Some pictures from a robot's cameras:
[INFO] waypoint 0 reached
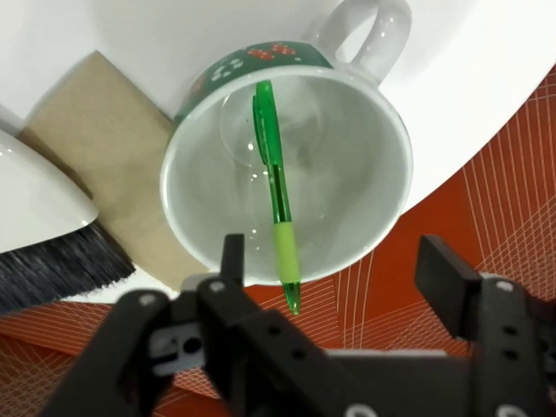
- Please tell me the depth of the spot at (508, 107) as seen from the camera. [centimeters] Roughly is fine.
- 30 cm
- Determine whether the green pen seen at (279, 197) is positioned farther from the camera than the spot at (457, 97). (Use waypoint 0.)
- no
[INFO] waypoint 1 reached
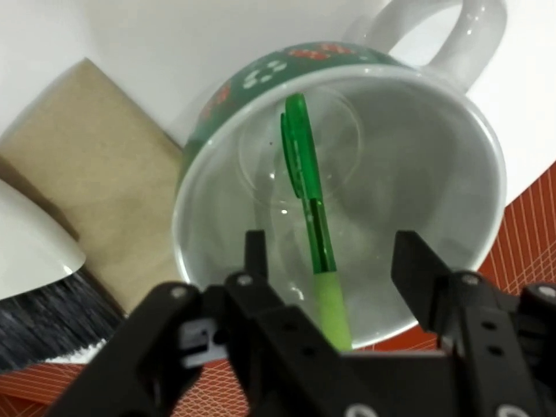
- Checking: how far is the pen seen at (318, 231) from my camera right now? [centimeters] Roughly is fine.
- 19 cm
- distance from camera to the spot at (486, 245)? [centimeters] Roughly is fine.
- 17 cm
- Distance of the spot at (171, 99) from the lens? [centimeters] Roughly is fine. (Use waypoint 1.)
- 20 cm
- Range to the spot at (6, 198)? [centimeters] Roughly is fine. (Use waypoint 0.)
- 25 cm
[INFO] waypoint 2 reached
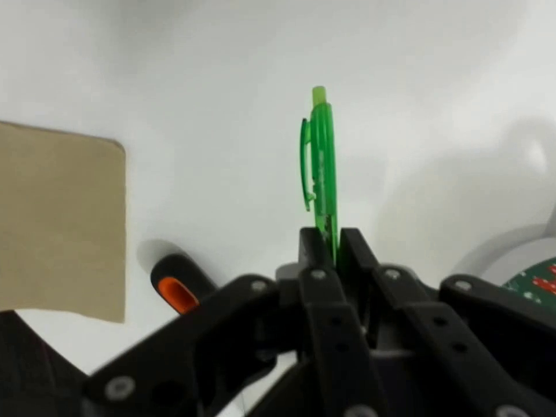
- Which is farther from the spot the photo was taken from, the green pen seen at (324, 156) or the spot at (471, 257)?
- the spot at (471, 257)
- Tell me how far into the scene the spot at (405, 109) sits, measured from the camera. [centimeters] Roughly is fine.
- 27 cm
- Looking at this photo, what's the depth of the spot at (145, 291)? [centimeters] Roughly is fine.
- 34 cm
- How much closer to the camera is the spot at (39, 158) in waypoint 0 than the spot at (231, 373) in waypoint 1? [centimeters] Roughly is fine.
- 52 cm
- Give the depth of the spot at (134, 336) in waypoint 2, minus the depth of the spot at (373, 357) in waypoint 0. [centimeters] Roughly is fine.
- 27 cm
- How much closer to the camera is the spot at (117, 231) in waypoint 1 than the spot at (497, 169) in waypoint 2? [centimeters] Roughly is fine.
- 5 cm
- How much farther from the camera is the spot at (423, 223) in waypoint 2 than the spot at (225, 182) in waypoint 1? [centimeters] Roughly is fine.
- 10 cm
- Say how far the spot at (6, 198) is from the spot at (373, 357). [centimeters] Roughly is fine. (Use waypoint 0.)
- 25 cm
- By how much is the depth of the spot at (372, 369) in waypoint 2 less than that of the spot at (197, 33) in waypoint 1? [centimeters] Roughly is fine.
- 11 cm
